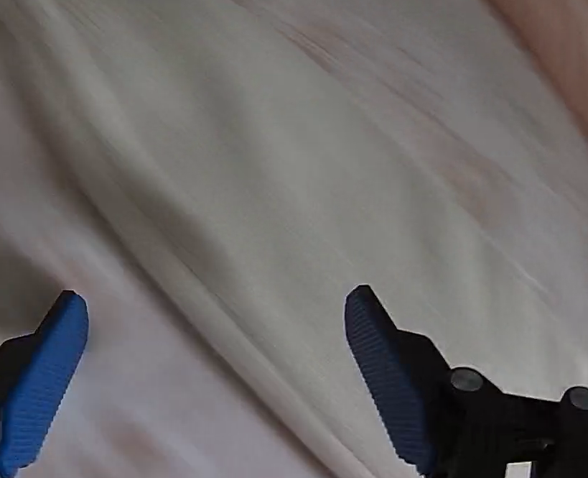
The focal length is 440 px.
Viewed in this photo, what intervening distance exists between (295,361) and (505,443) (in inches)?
3.59

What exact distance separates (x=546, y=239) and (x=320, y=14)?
0.744ft

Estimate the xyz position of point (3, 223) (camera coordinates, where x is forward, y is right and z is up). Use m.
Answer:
(0.111, -0.084, 0.003)

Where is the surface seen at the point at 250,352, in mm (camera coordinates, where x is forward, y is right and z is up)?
(139, -13, -36)

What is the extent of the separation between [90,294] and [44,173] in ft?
0.139

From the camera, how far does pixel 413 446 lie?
0.250ft

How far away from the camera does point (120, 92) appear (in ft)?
0.502

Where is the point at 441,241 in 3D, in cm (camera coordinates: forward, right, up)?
(21.9, 7.5, -0.3)

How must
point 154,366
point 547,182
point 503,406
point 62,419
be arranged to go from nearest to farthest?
point 503,406 → point 62,419 → point 154,366 → point 547,182

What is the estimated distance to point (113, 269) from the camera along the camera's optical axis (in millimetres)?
126

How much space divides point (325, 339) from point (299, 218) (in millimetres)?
48

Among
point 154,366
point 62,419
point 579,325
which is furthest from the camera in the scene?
point 579,325

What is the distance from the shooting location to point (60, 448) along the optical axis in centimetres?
9.7

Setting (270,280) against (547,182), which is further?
(547,182)

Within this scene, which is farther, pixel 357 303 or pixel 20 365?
pixel 357 303

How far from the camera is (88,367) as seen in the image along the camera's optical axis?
11.0 centimetres

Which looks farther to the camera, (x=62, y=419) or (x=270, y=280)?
(x=270, y=280)

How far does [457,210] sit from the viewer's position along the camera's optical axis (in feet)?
0.790

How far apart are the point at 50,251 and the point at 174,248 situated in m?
0.039

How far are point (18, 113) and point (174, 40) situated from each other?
8.1cm

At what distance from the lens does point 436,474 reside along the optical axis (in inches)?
2.60

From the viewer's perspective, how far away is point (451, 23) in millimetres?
406

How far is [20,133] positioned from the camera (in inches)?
4.91
